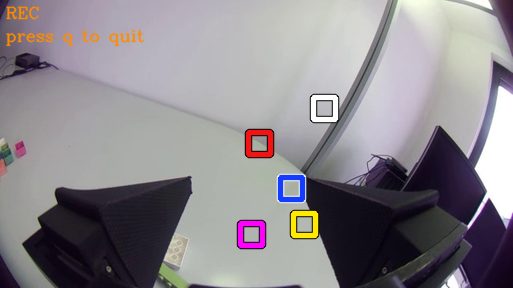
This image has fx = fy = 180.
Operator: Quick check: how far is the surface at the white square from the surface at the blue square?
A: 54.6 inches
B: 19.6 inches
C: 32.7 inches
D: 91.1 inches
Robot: B
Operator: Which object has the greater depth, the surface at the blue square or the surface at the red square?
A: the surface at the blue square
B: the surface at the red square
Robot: B
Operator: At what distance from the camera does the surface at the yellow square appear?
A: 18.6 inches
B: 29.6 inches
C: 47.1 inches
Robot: A
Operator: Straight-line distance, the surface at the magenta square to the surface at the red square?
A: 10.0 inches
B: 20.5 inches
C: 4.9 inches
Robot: B
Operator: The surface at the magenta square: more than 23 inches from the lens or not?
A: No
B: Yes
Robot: A
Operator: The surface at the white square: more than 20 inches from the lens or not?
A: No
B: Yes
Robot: B
